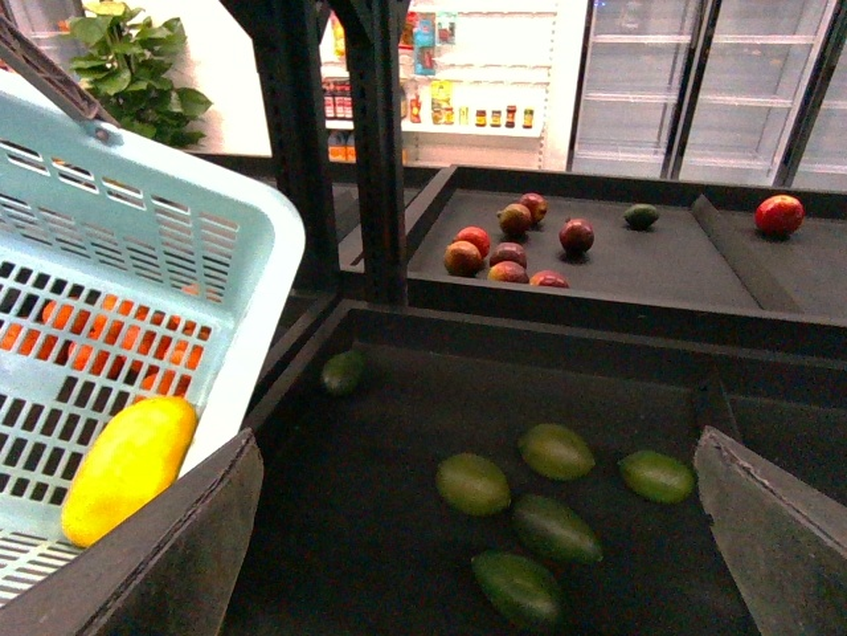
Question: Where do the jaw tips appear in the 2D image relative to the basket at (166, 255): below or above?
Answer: below

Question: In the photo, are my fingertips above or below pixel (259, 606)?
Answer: above

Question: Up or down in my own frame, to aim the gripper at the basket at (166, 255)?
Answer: down

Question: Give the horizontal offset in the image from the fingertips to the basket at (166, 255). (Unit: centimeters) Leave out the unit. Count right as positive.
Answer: -20.1

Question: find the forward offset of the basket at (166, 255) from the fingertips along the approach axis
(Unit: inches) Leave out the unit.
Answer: 11.3

